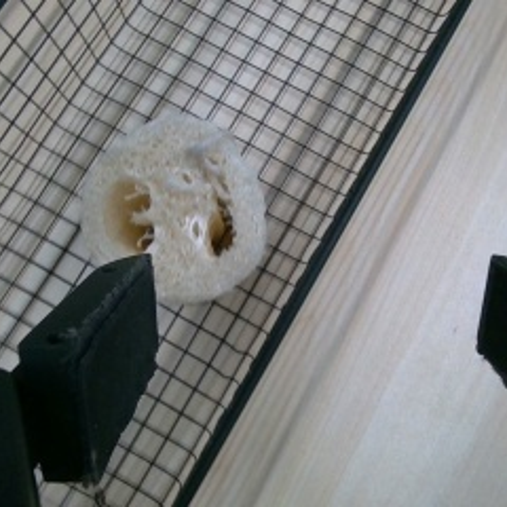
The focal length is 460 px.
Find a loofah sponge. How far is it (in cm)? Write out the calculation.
Location: (174, 205)
Endpoints: (97, 161), (261, 254)
Apparent size = √((261 - 97)² + (254 - 161)²) = 189 px
Real size ≈ 6.0 cm
Depth = focal length × real size / apparent size = 460 × 6.0 / 189 = 14.6 cm
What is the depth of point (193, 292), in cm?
15.2
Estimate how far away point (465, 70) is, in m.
0.247
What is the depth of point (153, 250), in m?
0.150
